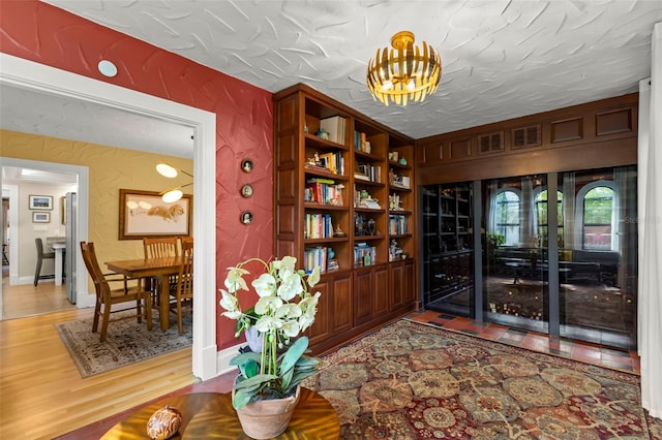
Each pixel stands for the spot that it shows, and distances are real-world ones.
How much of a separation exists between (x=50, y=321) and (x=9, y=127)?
2.69m

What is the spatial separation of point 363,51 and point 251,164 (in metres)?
1.42

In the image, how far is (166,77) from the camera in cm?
234

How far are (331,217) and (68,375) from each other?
114 inches

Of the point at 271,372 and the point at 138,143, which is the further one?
the point at 138,143

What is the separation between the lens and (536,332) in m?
3.64

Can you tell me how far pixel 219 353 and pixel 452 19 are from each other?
319cm

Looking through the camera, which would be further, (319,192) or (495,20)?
(319,192)

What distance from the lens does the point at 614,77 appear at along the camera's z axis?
2713 millimetres

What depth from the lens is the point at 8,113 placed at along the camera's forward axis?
349 cm

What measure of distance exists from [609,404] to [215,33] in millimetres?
3951

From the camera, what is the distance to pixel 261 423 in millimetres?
1083

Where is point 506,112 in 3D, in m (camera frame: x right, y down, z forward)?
(2.10, -1.29, 3.52)

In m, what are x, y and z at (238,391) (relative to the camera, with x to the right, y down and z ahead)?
(-0.33, 0.62, 1.06)

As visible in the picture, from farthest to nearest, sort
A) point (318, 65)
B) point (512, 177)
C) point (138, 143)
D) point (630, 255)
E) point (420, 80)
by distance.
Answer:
point (138, 143) > point (512, 177) > point (630, 255) > point (318, 65) > point (420, 80)

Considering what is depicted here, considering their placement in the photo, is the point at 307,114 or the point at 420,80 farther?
the point at 307,114

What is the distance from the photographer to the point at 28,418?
204 centimetres

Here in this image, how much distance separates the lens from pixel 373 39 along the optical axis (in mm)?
2152

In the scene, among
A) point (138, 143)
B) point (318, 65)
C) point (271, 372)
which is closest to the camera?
point (271, 372)

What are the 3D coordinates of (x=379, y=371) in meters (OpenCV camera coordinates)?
(0.43, 1.36, 2.65)

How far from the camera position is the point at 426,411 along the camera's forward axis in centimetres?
208

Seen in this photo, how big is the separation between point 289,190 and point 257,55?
120 cm

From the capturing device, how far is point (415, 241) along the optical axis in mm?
4574
